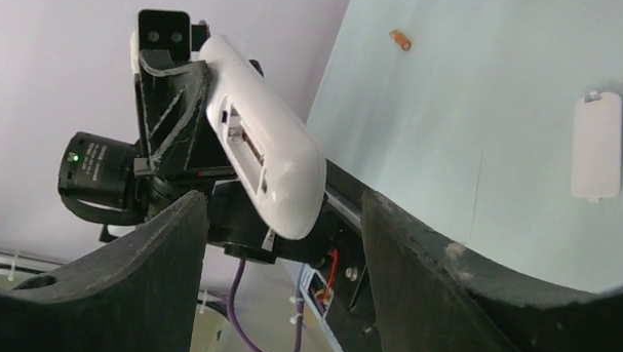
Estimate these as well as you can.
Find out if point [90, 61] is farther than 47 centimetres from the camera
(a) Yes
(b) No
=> a
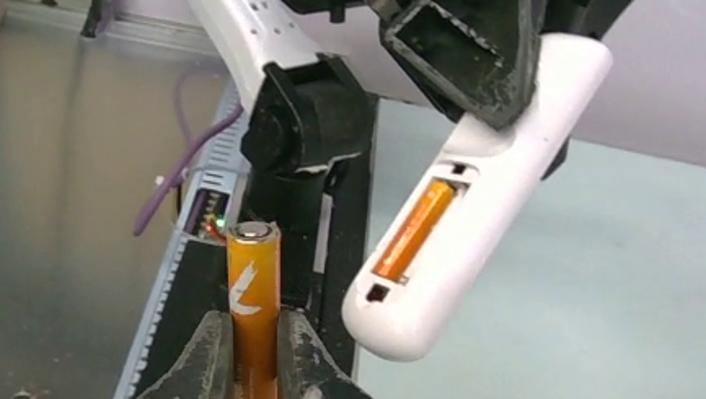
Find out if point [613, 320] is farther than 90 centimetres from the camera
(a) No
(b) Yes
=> a
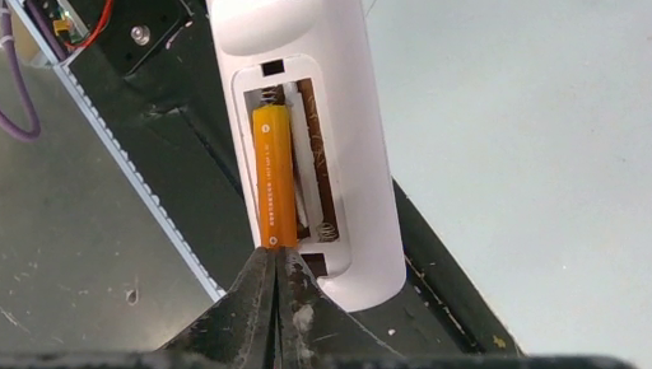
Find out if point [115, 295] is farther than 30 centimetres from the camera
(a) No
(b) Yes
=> b
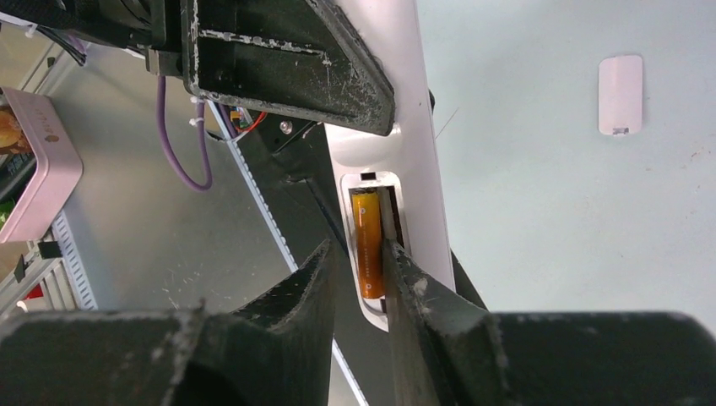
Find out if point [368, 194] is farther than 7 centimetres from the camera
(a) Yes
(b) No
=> a
